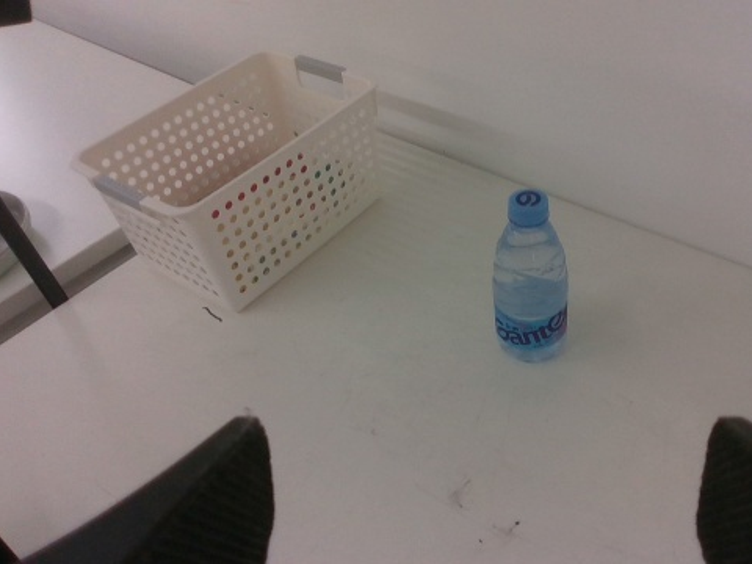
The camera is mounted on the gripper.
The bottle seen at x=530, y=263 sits fifty-five centimetres from the camera.
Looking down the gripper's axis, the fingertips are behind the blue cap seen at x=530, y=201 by forty-one centimetres.
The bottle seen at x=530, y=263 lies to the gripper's right.
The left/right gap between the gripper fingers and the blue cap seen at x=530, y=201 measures five centimetres right.
